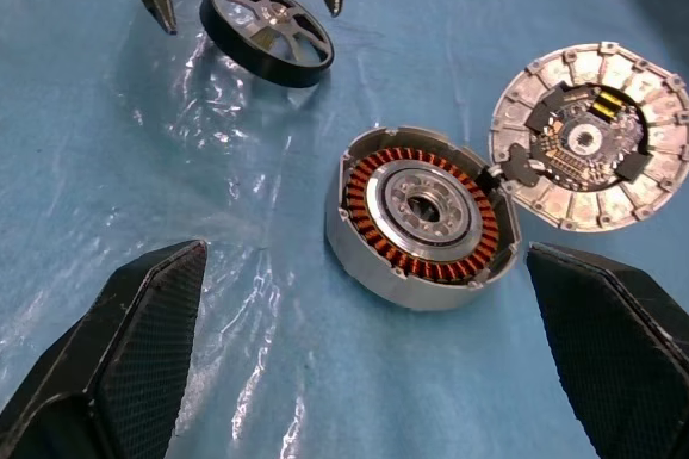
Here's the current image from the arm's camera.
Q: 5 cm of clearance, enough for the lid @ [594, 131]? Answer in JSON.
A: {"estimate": false}
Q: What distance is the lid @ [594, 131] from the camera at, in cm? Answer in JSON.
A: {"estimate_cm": 23.1}
